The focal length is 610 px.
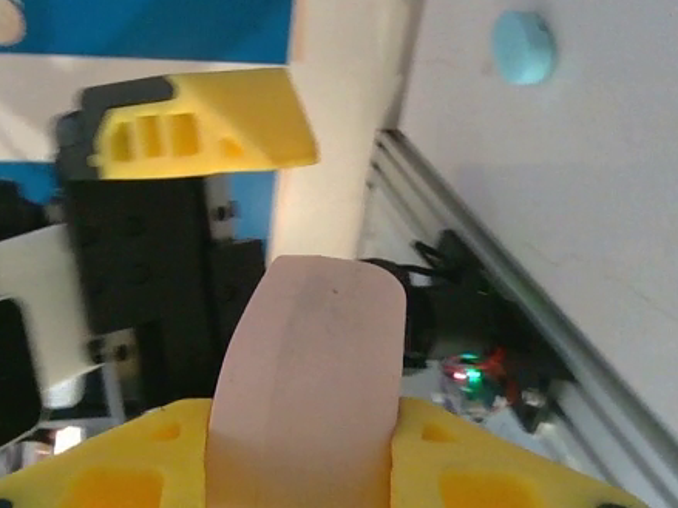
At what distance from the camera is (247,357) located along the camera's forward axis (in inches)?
3.35

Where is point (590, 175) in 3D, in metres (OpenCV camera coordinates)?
(0.165, -0.052, 0.409)

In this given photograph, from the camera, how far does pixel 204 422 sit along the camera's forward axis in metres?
0.08

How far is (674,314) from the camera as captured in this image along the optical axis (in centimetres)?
35.4

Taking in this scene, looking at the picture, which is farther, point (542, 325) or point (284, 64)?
point (284, 64)

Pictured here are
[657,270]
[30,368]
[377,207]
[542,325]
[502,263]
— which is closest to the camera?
[30,368]

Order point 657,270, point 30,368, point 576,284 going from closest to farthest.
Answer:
1. point 30,368
2. point 657,270
3. point 576,284

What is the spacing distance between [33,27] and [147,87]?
21.44 inches

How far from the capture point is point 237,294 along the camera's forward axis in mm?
214

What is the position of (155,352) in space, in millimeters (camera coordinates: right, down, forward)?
(-63, 34, 207)

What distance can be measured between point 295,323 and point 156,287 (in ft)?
0.40

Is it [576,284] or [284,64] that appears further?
[284,64]

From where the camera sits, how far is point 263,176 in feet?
2.46

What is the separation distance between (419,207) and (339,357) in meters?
0.58

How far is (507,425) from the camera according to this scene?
1.697ft

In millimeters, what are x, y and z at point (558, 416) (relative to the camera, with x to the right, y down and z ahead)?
(157, 116, 456)

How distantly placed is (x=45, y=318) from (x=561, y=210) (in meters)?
0.36

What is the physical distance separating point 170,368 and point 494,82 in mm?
401

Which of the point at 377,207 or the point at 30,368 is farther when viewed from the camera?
the point at 377,207

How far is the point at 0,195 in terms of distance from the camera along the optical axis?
0.24 m

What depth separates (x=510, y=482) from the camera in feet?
0.24

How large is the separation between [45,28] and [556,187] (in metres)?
0.52

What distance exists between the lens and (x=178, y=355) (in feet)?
0.68
